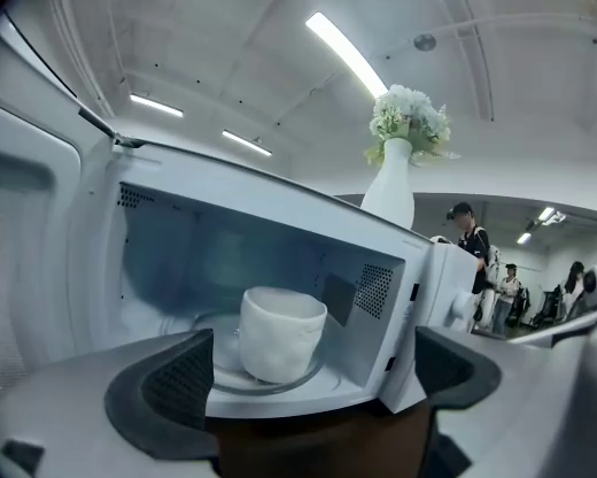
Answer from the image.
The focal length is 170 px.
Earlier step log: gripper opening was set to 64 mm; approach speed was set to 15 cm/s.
**Tell me how far into the scene the spot at pixel (411,175) sits, measured from the camera. Measure in m.**
2.403 meters

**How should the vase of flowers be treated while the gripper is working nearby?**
The vase should be left upright and not bumped, as it could topple over.

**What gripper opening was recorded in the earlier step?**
The recorded gripper opening was 64 mm.

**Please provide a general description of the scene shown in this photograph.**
The photograph shows the gripper in front of an open white microwave with a white cup inside it. A white vase of pale flowers stands on top of the appliance. Several people are visible in the background of a white room with bright ceiling lights.

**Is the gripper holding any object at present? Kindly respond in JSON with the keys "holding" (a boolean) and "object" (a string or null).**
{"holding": false, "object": null}

**Estimate the distance between the camera and the spot at pixel (317,328). Measure in m.**
0.171 meters

